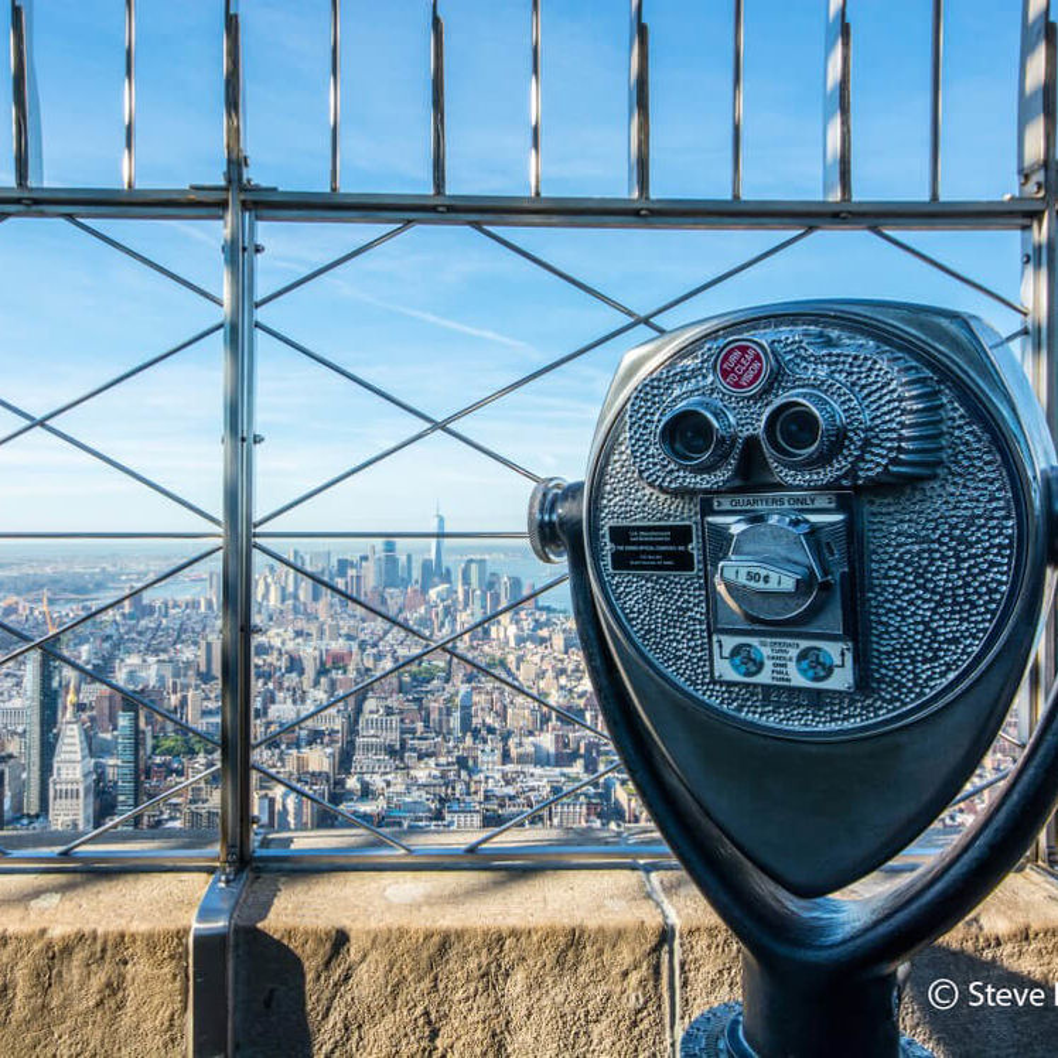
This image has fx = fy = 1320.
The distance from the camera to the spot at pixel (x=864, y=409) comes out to 80.7 cm.
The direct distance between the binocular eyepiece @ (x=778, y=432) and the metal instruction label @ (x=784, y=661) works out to 14.4 cm.
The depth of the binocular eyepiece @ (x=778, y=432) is 82.7 cm.
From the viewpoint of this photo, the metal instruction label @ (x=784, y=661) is 82.9 cm away.
